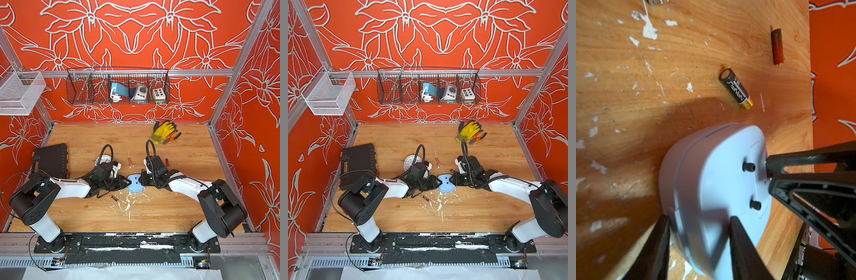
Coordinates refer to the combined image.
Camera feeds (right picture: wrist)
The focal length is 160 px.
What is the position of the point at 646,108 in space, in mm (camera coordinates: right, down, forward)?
(-43, -18, 94)

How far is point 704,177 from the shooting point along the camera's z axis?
0.264 feet

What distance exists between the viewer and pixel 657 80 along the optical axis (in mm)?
99

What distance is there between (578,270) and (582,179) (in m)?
0.039

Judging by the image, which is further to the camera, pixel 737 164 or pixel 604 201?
pixel 737 164

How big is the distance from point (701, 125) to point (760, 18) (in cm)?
19.1

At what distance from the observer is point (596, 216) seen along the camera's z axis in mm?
74

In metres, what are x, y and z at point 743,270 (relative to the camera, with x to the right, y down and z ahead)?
(0.011, 0.050, 0.068)

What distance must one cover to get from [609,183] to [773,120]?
240 millimetres

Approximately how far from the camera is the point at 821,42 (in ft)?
1.750

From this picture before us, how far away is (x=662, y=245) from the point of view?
0.076m

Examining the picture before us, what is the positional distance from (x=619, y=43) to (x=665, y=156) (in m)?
0.066

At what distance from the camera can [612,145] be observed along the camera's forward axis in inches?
3.13

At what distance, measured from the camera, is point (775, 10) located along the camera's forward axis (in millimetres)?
268

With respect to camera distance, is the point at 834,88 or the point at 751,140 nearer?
the point at 751,140

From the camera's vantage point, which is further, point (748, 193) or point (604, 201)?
point (748, 193)

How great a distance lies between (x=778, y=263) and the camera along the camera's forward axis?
28.9 cm
